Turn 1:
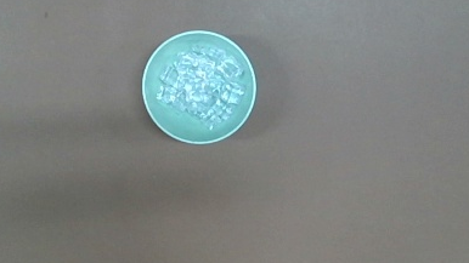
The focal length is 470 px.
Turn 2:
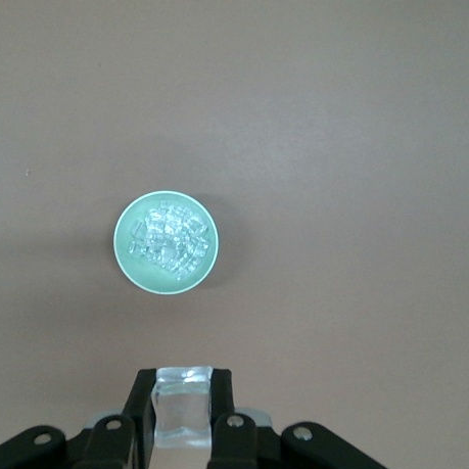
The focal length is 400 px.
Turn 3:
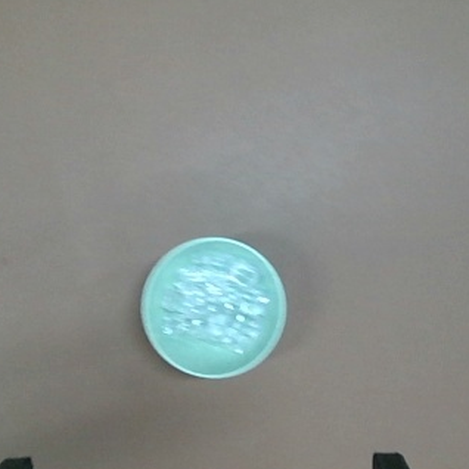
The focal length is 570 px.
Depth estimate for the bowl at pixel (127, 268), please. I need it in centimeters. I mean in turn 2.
Approximately 52.5 cm
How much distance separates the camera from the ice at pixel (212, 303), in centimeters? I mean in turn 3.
Approximately 57.2 cm
